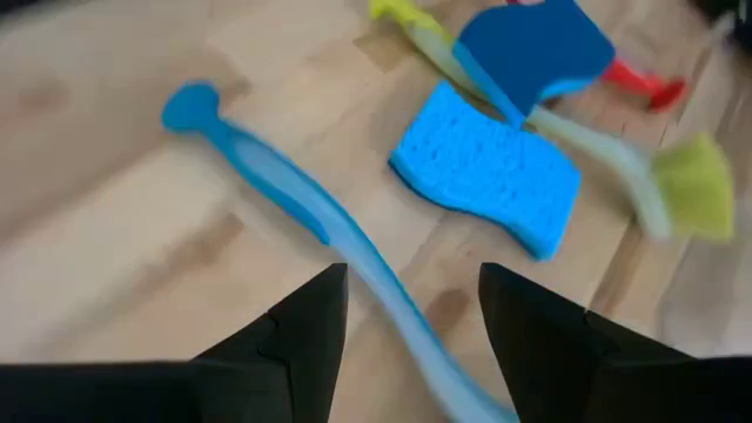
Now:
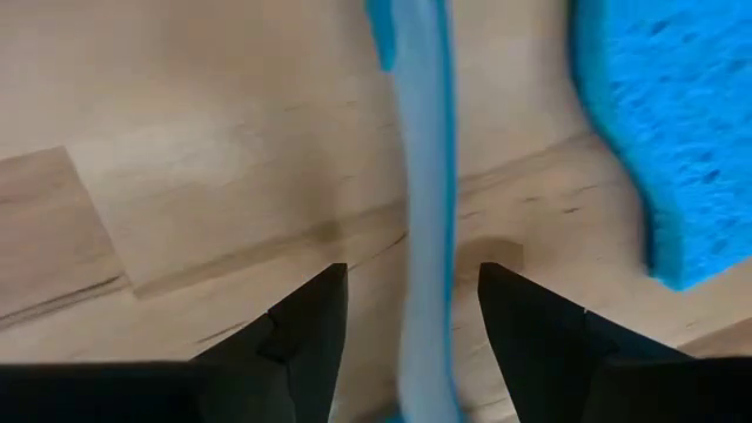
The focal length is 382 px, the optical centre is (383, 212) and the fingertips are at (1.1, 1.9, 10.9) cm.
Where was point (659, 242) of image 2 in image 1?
[526, 240]
